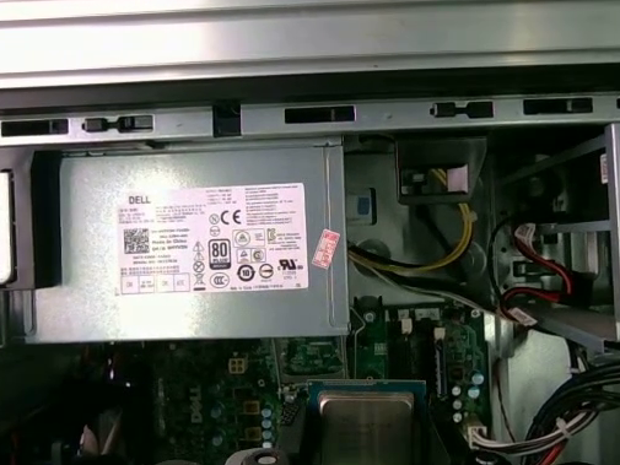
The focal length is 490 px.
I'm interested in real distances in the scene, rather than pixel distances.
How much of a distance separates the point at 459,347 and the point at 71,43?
28.3 centimetres

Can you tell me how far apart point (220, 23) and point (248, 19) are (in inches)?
0.43

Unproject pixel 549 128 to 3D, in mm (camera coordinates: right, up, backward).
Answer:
(94, 41, -184)

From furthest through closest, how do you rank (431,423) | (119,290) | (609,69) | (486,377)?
1. (486,377)
2. (119,290)
3. (609,69)
4. (431,423)

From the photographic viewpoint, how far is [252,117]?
190 millimetres

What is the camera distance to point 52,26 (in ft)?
0.63

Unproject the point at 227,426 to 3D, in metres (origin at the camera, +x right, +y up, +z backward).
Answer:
(-0.057, -0.135, -0.340)

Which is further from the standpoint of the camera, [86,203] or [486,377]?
[486,377]

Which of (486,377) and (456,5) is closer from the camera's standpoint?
(456,5)

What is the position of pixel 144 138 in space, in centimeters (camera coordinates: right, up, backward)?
(-6.4, 3.7, -19.3)

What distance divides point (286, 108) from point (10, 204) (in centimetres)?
11.3

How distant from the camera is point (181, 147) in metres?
0.20

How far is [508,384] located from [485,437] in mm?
47

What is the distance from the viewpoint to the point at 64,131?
0.644ft

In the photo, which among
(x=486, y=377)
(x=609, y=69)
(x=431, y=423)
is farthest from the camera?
(x=486, y=377)

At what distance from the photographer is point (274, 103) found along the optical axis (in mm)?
188

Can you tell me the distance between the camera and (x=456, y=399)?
321mm

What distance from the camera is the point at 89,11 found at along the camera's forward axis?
190 mm

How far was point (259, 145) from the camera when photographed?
199 mm

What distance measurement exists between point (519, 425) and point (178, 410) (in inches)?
9.45

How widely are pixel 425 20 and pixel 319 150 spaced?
0.06m

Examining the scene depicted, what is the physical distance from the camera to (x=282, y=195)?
0.649 ft

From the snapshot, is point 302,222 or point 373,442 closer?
point 373,442
